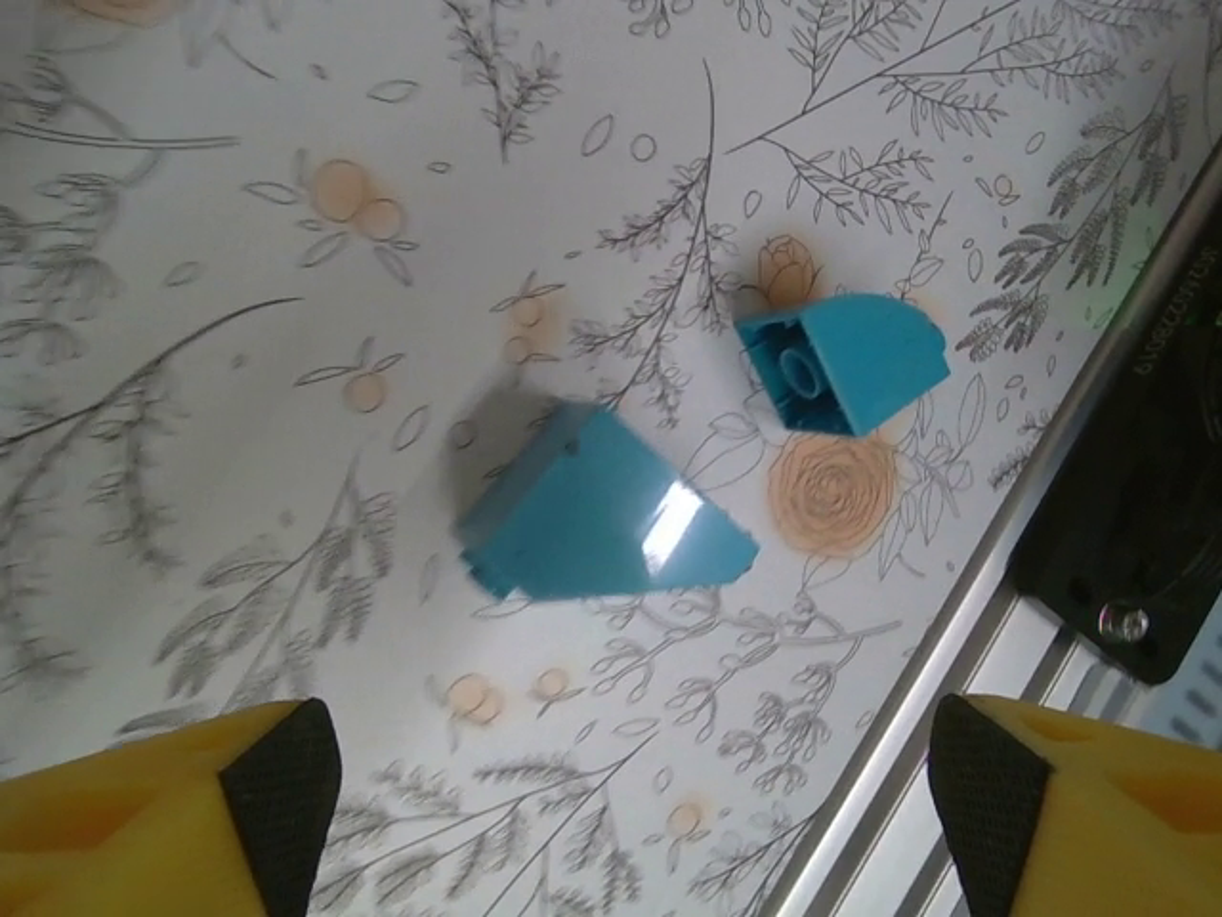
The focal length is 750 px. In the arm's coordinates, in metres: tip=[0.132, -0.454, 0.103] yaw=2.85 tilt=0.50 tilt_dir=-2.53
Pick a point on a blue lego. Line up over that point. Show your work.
Blue lego: pixel (587, 516)
Spot straight below the gripper: (541, 620)
Error right in the picture ≈ 0.010 m
Error up in the picture ≈ 0.020 m
Picture right, in the arm's axes = (cos(yaw), sin(yaw)) = (cos(2.85), sin(2.85)) = (-0.958, 0.287)
Picture up, in the arm's axes = (-sin(yaw), cos(yaw)) = (-0.287, -0.958)
Move = error right × picture right + error up × picture up = 0.010 × (-0.958, 0.287) + 0.020 × (-0.287, -0.958) = (-0.015, -0.016) m
Goal = tip + move = (0.132, -0.454) + (-0.015, -0.016) = (0.117, -0.470) m
Length of the move = √((-0.015)² + (-0.016)²) = 0.022 m
Lined up to begin with (within 0.02 m)? 0.022 ≥ 0.02, so no
